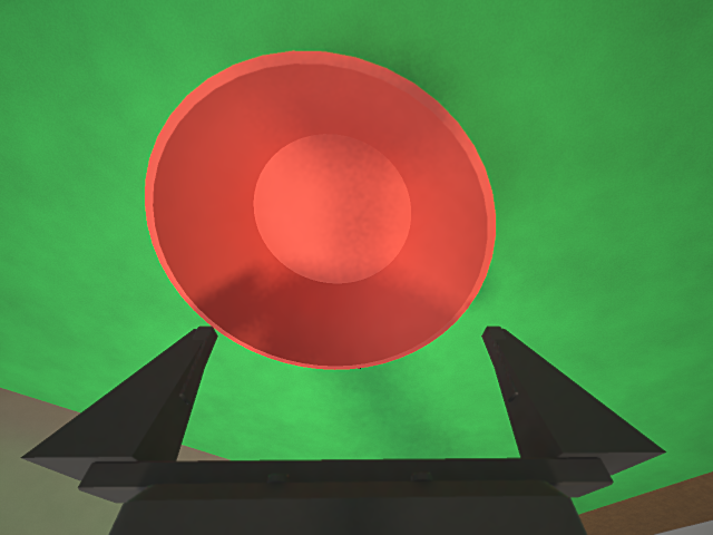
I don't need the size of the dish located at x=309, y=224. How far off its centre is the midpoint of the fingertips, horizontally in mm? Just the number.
24
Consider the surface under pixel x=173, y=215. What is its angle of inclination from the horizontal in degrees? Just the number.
64
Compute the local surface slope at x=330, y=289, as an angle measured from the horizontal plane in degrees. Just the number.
57
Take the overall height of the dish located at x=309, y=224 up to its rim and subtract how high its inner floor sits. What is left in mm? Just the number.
45
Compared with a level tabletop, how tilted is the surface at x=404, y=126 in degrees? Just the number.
61
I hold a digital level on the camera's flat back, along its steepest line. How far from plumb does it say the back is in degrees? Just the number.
58
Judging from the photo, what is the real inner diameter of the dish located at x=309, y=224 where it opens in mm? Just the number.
140
